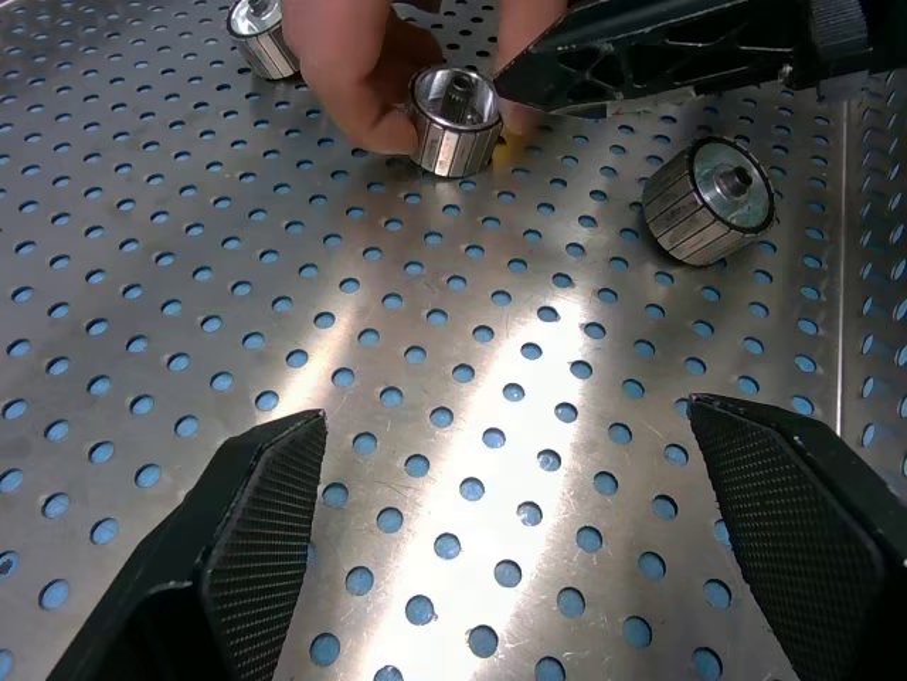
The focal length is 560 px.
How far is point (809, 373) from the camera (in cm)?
17.4
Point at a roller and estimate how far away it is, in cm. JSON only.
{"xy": [455, 121], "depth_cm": 20.4}
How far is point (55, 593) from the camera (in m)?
0.132
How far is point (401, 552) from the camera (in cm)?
13.9
